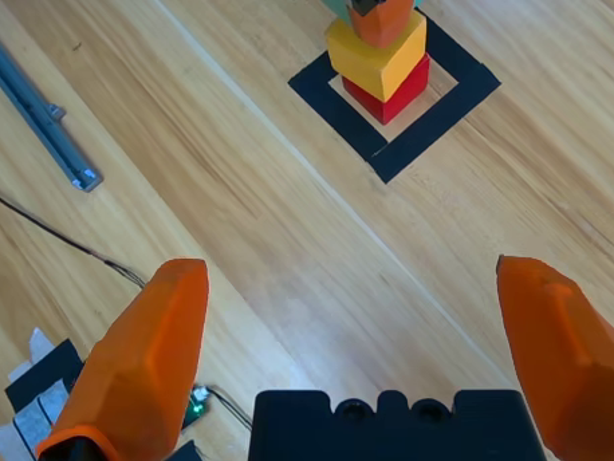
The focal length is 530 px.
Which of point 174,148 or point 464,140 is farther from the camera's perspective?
point 174,148

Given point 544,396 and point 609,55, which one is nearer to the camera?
point 544,396

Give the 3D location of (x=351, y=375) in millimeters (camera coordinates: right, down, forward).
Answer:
(28, 90, 322)

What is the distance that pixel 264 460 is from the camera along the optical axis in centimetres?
7.4

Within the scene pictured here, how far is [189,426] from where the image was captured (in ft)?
1.092

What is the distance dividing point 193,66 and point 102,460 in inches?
13.39

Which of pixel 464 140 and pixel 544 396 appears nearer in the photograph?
pixel 544 396

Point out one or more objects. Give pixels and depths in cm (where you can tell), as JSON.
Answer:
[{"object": "metal rail", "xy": [31, 101], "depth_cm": 38.7}, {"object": "thin black cable", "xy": [26, 215]}, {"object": "tape square", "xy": [401, 148], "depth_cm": 34.7}]

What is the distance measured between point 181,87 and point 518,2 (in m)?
0.242

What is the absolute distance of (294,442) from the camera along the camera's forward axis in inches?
3.00

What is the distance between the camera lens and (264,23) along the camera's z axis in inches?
15.12

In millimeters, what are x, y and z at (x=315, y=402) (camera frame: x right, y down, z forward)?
(1, 27, 83)

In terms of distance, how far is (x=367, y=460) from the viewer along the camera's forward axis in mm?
73

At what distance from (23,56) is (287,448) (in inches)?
17.01

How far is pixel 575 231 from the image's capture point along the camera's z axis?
317 millimetres

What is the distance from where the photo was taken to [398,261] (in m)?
0.332

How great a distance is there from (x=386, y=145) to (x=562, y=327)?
25.4 cm

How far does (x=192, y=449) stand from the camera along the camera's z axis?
0.329 m
